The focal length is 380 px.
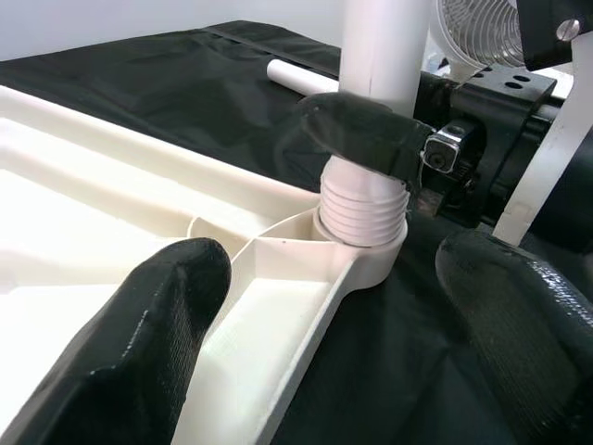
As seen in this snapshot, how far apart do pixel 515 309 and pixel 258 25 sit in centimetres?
62.7

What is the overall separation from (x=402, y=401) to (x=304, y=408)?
4.6cm

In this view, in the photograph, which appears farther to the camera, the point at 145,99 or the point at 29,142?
the point at 145,99

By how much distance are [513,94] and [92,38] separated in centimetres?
52.1

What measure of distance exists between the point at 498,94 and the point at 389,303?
0.123m

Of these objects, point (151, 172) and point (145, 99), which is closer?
point (151, 172)

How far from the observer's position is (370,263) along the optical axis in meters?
0.204

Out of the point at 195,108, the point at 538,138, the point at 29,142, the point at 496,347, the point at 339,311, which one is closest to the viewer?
the point at 496,347

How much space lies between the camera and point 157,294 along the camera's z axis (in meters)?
0.066

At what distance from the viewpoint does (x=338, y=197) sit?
185 millimetres

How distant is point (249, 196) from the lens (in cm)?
23.8

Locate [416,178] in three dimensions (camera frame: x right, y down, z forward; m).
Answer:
(0.045, -0.017, 0.147)

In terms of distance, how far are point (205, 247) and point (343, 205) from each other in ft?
0.349

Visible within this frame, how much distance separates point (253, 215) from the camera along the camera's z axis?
9.51 inches

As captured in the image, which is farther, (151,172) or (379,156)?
(151,172)

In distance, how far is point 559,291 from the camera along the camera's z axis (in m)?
0.066

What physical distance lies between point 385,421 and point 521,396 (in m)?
0.114

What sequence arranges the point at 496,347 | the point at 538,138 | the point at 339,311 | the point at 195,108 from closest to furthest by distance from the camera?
the point at 496,347, the point at 538,138, the point at 339,311, the point at 195,108

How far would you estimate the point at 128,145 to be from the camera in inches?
9.99

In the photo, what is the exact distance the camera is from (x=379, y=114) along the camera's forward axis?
5.79 inches

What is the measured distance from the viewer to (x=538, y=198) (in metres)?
0.131

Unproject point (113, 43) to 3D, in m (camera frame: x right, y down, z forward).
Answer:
(-0.249, -0.236, 0.490)

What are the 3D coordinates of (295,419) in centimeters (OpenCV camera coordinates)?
(-0.3, 8.8, 16.5)
